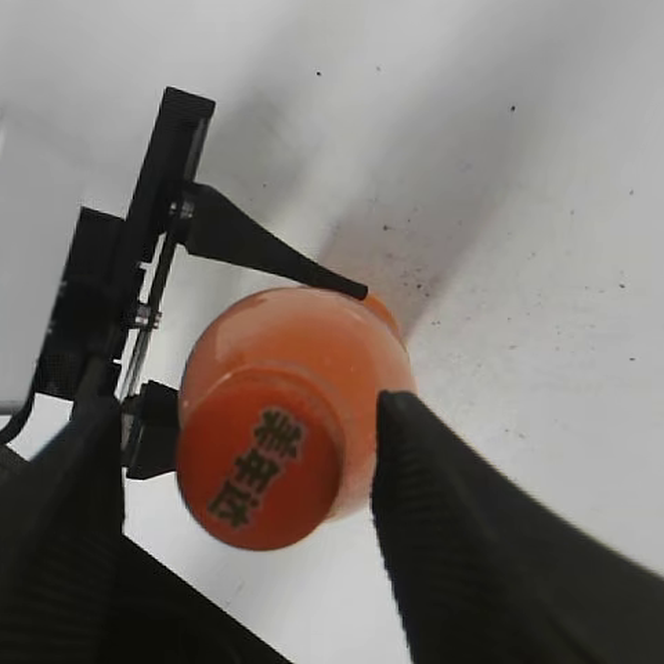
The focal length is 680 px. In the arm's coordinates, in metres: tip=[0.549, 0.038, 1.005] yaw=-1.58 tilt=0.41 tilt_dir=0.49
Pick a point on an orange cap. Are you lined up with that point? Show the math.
Orange cap: at (260, 441)
Spot straight below the gripper: (249, 449)
Offset right in the picture ≈ 0.003 m
Offset up in the picture ≈ 0.003 m
Picture right, in the arm's axes = (cos(yaw), sin(yaw)) = (cos(-1.58), sin(-1.58)) = (-0.009, -1.000)
Picture up, in the arm's axes = (-sin(yaw), cos(yaw)) = (1.000, -0.009)
Move = offset right · picture right + offset up · picture up = 0.003 · (-0.009, -1.000) + 0.003 · (1.000, -0.009) = (0.003, -0.003) m
Target = tip + move = (0.549, 0.038) + (0.003, -0.003) = (0.552, 0.035) m
Distance to move = √(0.003² + (-0.003)²) = 0.004 m
Lined up (within 0.02 m)? 0.004 < 0.02, so yes
